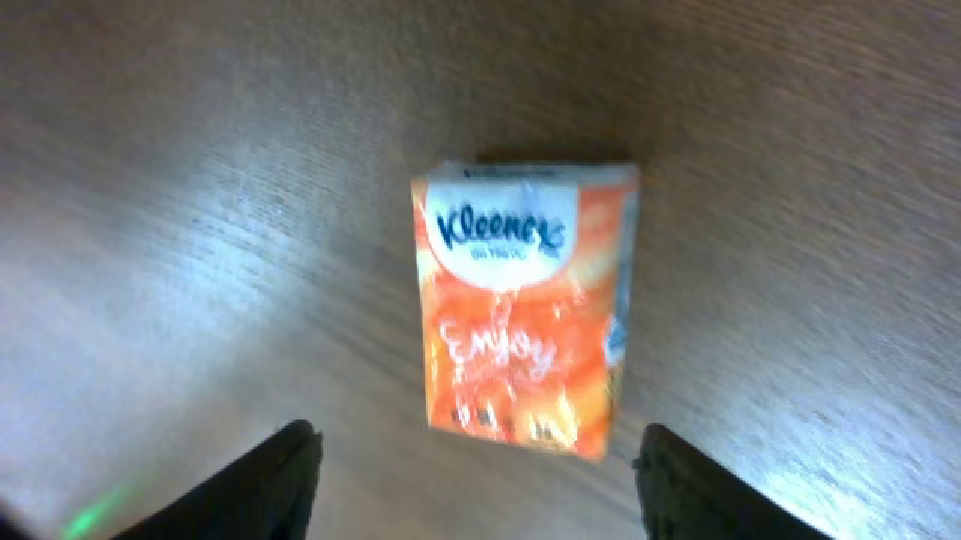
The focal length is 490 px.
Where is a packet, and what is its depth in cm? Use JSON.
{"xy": [526, 227], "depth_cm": 11.0}
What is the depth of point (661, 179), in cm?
12.5
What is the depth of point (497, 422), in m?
0.130
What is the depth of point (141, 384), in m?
0.241
